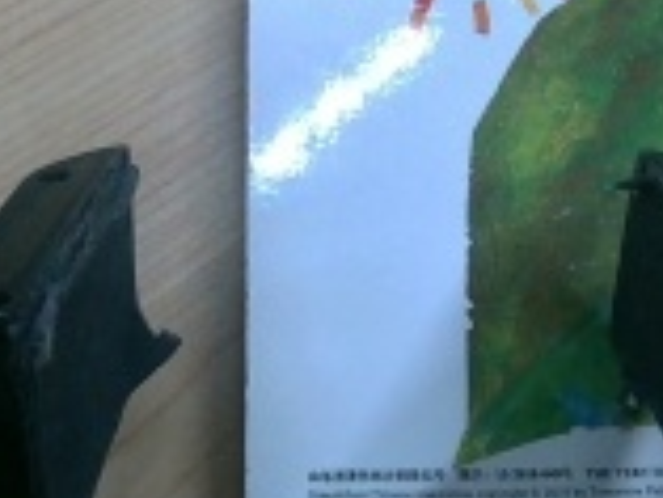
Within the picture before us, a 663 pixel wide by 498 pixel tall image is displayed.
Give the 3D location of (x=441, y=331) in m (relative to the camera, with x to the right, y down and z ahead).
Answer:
(0.012, 0.009, 0.107)

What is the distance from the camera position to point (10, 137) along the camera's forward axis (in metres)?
0.12

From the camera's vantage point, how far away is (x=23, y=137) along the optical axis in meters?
0.12

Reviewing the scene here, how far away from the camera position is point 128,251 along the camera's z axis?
92 millimetres

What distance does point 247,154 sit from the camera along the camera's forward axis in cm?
12.5

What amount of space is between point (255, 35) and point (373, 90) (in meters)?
0.02

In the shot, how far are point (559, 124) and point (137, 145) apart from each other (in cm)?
5.6

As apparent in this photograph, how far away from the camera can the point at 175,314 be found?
0.12 metres

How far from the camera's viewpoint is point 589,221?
0.11m

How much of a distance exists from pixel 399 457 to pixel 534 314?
2.3 centimetres

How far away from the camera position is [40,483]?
0.07 metres

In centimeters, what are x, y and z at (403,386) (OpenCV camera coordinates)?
(0.8, 1.5, 10.4)

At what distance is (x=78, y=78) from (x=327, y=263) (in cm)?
4.7

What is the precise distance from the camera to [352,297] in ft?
0.35

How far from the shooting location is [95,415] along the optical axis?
0.266 ft

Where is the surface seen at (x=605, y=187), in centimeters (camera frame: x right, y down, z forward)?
(3.4, -0.8, 11.6)

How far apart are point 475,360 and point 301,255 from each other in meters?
0.02

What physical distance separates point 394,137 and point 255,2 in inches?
1.08
